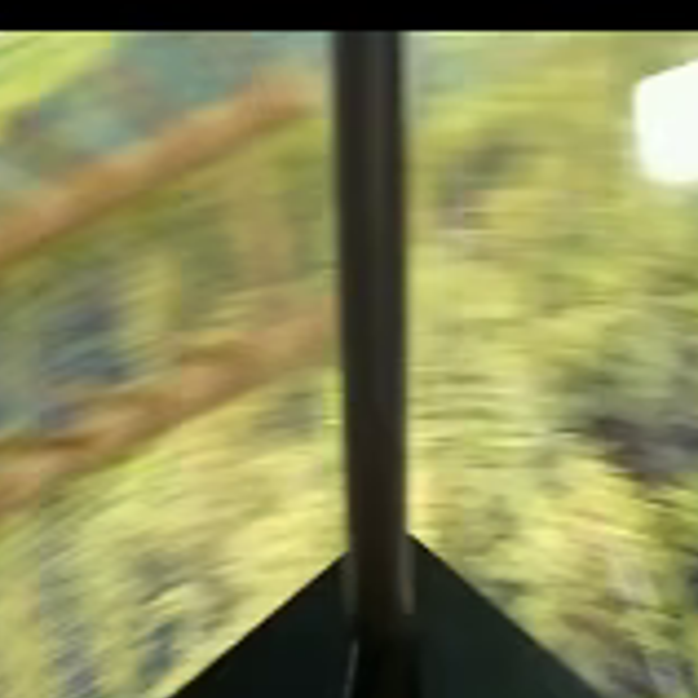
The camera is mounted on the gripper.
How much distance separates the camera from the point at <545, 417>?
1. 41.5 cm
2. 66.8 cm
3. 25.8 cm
1. 41.5 cm

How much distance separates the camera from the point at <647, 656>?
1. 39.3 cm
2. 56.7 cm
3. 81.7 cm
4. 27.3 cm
1. 39.3 cm

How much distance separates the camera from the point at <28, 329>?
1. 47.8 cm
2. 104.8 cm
1. 47.8 cm

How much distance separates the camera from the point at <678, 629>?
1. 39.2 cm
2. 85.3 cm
1. 39.2 cm

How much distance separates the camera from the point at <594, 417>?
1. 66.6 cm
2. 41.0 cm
2. 41.0 cm

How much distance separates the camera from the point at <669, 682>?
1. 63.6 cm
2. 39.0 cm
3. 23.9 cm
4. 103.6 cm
2. 39.0 cm

